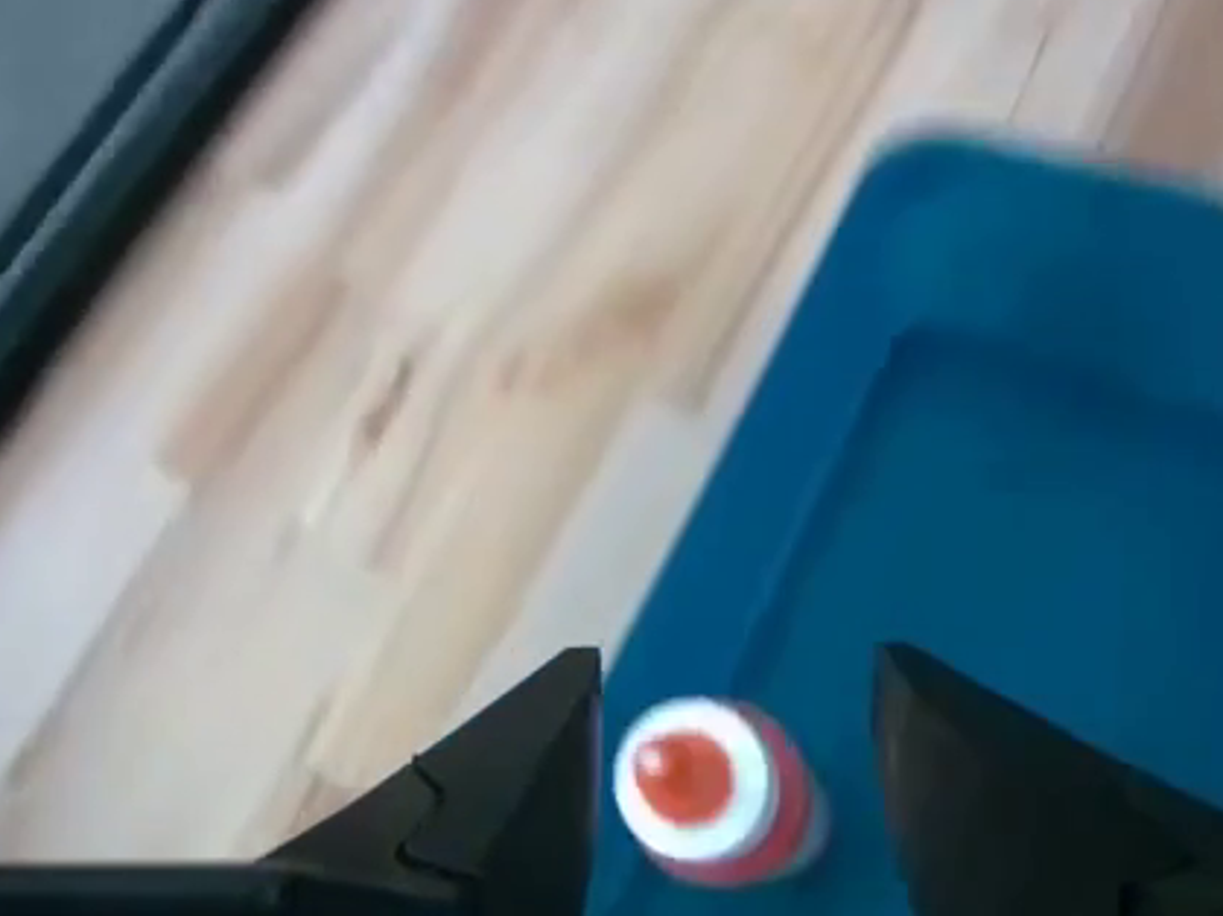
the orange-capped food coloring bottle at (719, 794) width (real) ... 3.4 cm.
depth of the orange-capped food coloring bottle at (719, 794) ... 15.4 cm.
